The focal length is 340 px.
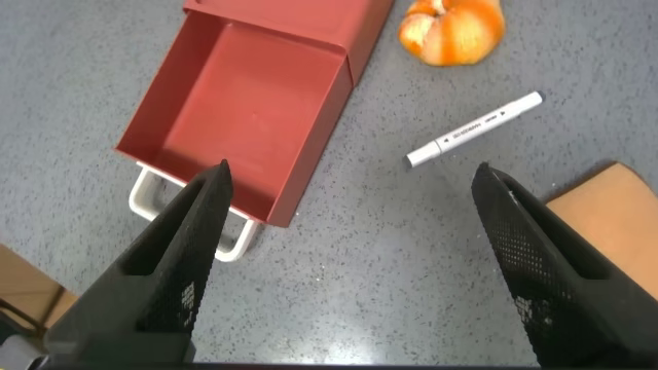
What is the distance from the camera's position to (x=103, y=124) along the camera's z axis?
441mm

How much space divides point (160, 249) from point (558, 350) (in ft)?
0.335

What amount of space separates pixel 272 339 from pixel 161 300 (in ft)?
0.945

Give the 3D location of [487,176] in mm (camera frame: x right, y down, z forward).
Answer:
(56, -4, 116)

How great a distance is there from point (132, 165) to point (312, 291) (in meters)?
0.276

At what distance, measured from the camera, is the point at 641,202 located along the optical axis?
11.04 inches

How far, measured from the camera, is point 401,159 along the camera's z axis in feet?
1.150

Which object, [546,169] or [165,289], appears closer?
[165,289]

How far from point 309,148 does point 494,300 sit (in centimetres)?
22.1

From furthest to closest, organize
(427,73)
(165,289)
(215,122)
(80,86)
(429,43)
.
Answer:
1. (80,86)
2. (215,122)
3. (427,73)
4. (429,43)
5. (165,289)

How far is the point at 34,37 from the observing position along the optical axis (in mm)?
509

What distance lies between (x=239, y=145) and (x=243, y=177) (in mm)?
40

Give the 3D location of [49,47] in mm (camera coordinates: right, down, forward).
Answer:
(-416, -212, 497)

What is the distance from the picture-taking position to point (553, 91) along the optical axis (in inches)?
13.26

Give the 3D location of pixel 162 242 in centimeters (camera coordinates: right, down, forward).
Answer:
(-4.3, 1.4, 8.8)

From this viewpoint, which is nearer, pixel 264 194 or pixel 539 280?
pixel 539 280

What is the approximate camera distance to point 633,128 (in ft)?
1.029

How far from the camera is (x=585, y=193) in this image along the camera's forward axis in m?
0.291

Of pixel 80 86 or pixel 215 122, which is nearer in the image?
pixel 215 122

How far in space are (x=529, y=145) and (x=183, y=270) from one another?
347 mm

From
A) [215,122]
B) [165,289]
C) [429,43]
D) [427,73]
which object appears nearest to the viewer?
[165,289]

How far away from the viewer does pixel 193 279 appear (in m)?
0.091

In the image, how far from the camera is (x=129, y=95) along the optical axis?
0.445m
